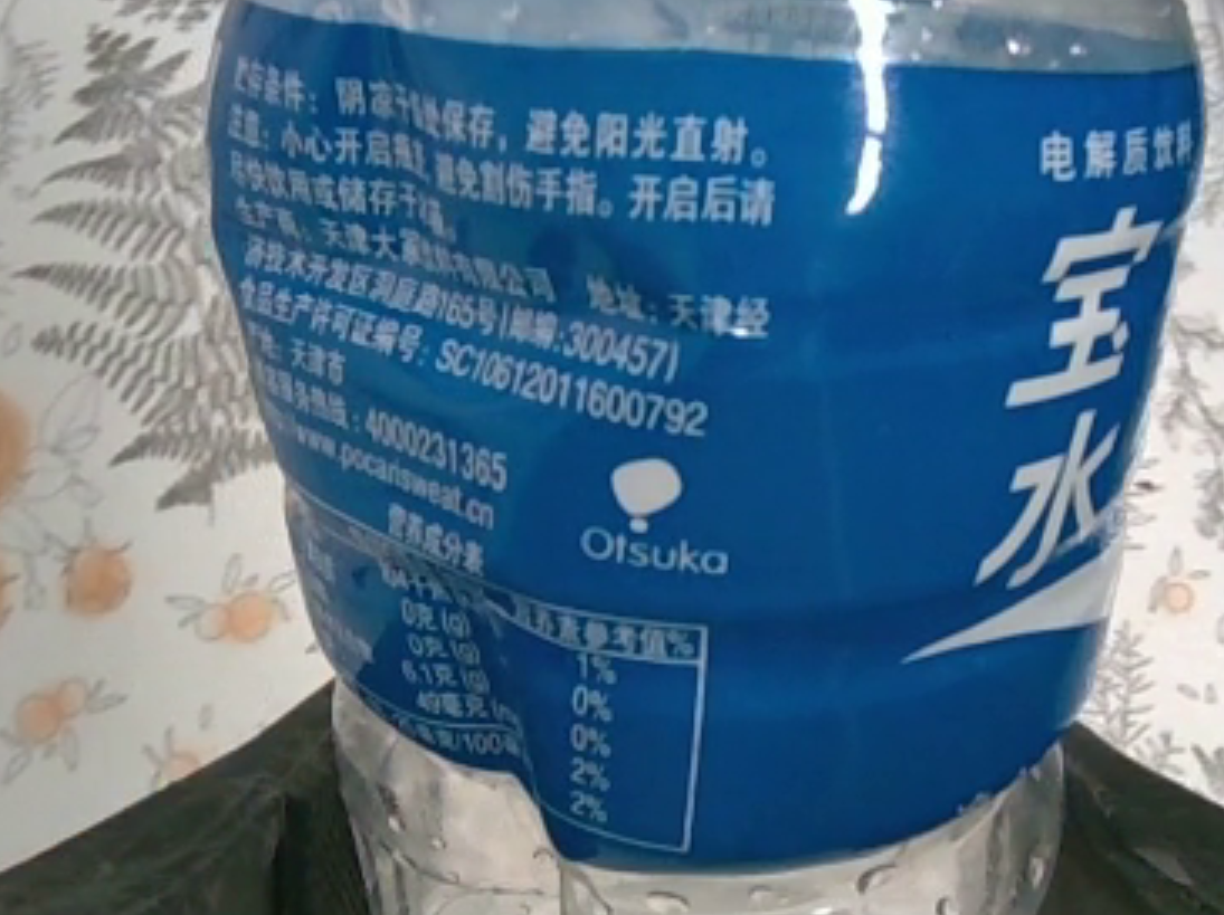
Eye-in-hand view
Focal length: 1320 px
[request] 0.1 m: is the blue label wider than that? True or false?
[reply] false
